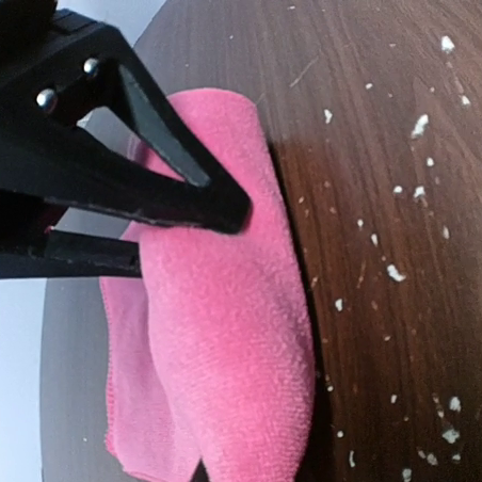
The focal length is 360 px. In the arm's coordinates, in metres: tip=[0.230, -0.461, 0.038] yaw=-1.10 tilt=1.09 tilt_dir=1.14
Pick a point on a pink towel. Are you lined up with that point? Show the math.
Pink towel: pixel (210, 379)
Going straight down, the gripper lands at: (307, 444)
Error right in the picture ≈ 0.016 m (measured in the arm's xy plane; from this camera angle, the point appears left of the landing spot)
Error up in the picture ≈ 0.020 m
Picture right, in the arm's axes = (cos(yaw), sin(yaw)) = (cos(-1.10), sin(-1.10)) = (0.454, -0.891)
Picture up, in the arm's axes = (-sin(yaw), cos(yaw)) = (0.891, 0.454)
Move = error right × picture right + error up × picture up = 0.016 × (0.454, -0.891) + 0.020 × (0.891, 0.454) = (0.025, -0.005) m
Target = tip + move = (0.230, -0.461) + (0.025, -0.005) = (0.255, -0.466) m
Length of the move = √(0.025² + (-0.005)²) = 0.025 m
Lined up (within 0.02 m)? 0.025 ≥ 0.02, so no
